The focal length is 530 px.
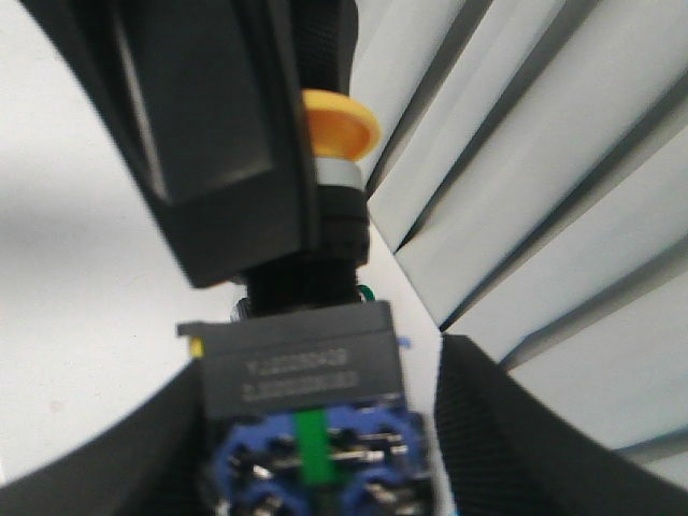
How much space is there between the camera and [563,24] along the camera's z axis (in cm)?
47.8

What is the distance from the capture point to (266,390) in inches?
3.45

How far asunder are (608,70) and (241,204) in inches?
17.34

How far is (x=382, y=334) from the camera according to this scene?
0.091 meters

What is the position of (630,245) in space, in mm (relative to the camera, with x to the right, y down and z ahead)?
(245, 0, 450)

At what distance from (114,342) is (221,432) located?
1.538 feet

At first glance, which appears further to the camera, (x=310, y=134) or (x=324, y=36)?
(x=324, y=36)

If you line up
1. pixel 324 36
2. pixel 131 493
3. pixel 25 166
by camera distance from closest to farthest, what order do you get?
pixel 131 493 → pixel 324 36 → pixel 25 166

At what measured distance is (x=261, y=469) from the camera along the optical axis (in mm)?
86

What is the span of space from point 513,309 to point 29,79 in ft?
2.075

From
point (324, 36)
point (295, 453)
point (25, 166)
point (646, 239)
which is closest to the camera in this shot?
point (295, 453)

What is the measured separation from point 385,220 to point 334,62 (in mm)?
619

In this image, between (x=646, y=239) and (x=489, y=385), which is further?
(x=646, y=239)

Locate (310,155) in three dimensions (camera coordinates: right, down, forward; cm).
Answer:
(-0.5, -1.5, 9.0)

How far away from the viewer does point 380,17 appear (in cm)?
67.2

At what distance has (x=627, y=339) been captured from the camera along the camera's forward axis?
46.3cm

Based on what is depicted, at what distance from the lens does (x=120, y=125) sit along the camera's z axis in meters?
0.083

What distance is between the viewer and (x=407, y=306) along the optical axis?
68.7 cm

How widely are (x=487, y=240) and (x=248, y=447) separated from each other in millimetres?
526

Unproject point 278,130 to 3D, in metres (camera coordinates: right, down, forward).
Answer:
(-0.010, -0.018, 0.084)

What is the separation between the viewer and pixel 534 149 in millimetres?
506

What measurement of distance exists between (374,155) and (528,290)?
297 millimetres

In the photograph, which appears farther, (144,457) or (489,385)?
(489,385)
